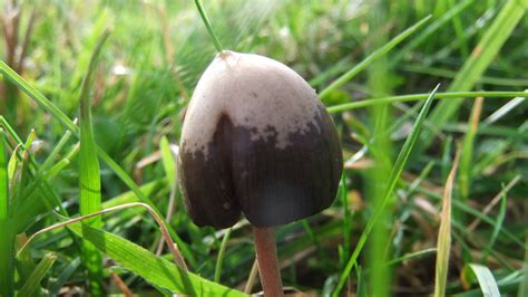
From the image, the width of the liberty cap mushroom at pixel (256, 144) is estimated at 1.6 cm.
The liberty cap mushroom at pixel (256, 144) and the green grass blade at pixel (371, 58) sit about 3.0 cm from each other.
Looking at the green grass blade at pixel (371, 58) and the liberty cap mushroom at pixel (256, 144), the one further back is the green grass blade.
